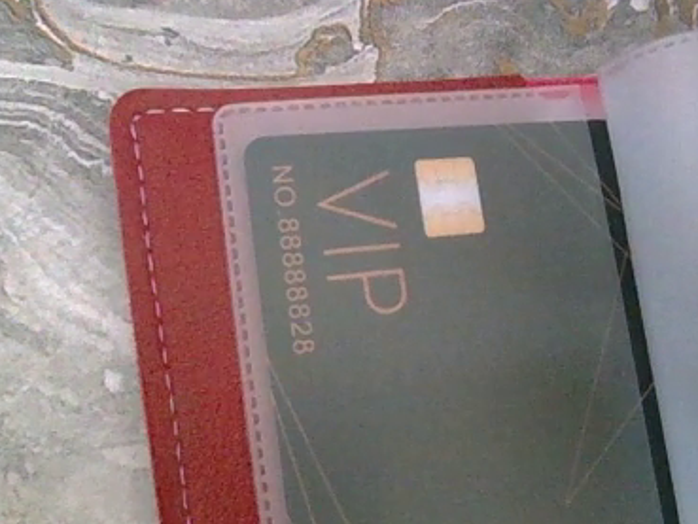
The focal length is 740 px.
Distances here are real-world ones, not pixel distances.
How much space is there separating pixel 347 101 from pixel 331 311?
29 millimetres

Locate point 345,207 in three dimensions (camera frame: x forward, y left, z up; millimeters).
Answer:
(100, 0, 7)

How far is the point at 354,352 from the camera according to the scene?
0.10m

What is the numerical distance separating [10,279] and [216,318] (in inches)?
1.14

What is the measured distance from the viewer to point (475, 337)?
0.10 m

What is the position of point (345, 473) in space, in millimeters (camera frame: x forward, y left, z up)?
(92, 0, -26)

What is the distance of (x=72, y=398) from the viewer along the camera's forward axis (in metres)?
0.10

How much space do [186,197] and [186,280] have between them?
1.1 centimetres

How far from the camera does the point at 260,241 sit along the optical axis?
0.10m

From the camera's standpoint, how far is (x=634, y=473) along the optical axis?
9.5 centimetres

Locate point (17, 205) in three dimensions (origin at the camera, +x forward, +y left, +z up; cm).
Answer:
(10.6, 4.4, 0.7)

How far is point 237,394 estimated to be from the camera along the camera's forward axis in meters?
0.09

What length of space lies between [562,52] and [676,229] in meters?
0.04

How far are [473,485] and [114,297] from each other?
0.05m

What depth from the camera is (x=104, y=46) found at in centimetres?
11.3

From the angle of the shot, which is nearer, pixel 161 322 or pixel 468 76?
pixel 161 322

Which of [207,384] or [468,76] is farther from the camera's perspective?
[468,76]

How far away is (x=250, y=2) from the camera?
117mm

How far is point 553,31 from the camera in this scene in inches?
4.72

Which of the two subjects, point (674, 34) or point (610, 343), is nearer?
point (610, 343)
